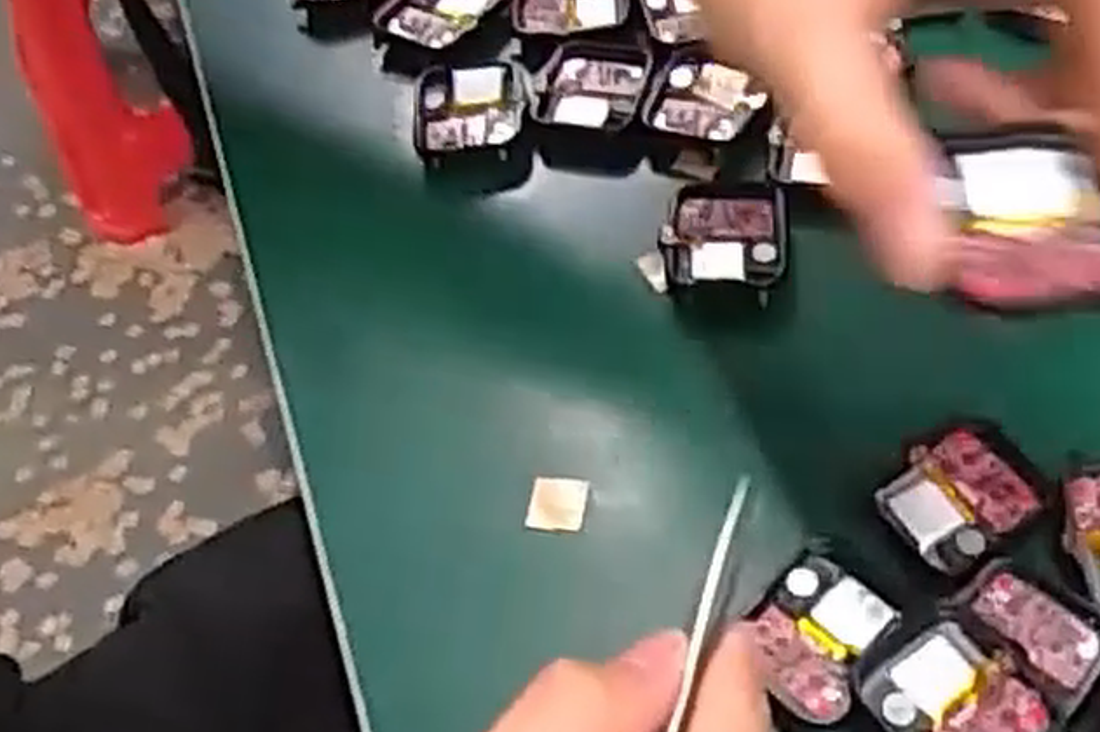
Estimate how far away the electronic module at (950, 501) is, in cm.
36.0
